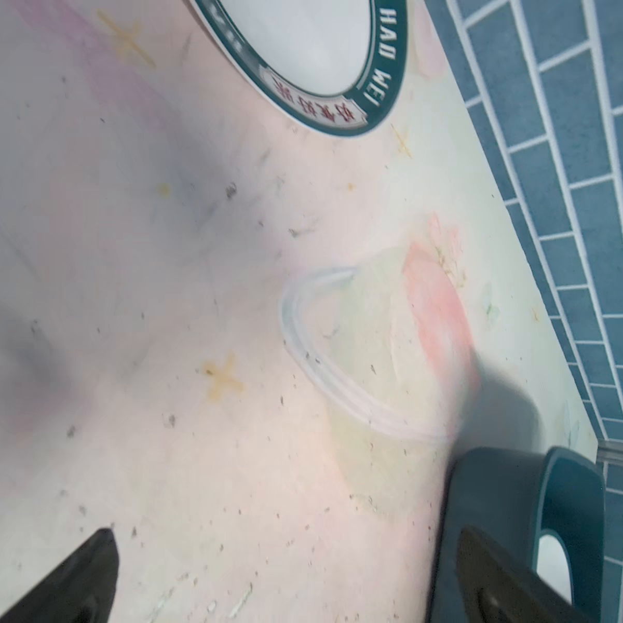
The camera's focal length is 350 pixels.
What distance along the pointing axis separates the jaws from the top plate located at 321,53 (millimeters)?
about 194 millimeters
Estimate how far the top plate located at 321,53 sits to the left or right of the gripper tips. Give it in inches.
1 inch to the right
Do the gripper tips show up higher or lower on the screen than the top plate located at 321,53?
lower
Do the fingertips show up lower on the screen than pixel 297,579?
no
